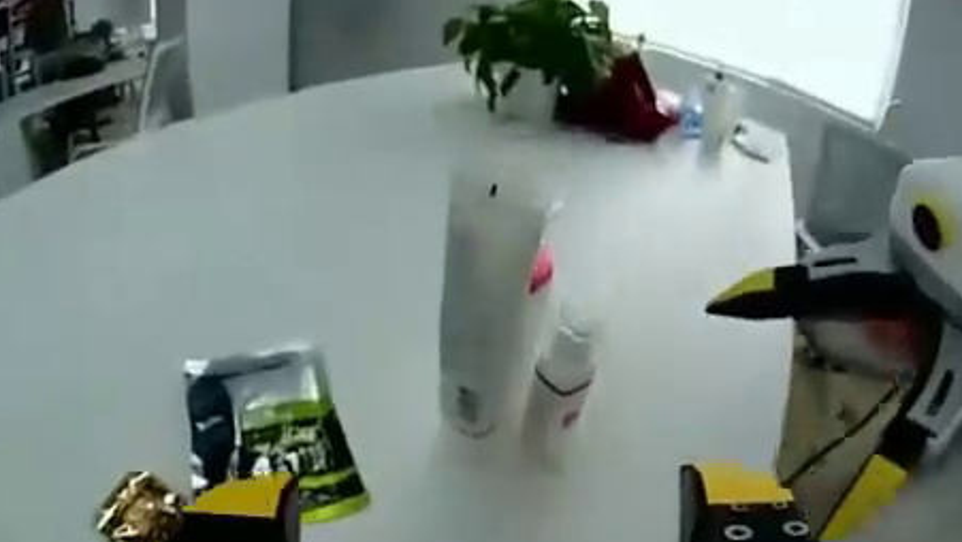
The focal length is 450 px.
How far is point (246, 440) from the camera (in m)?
0.270
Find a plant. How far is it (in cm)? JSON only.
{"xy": [547, 33], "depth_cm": 80.9}
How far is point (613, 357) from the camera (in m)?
0.382
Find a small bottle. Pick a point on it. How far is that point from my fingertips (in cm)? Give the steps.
Where the fingertips would meet: pixel (470, 441), depth ≈ 12.4 cm
Small bottle: pixel (566, 368), depth ≈ 23.6 cm
Forward = object depth - fingertip depth = 23.6 - 12.4 = 11.2 cm
Right of the fingertips ≈ 4.9 cm
Down from the fingertips ≈ 0.4 cm
Distance = √(forward² + right² + down²) = √(11.2² + 4.9² + 0.4²) = 12.2 cm
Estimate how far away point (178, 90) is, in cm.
208.9
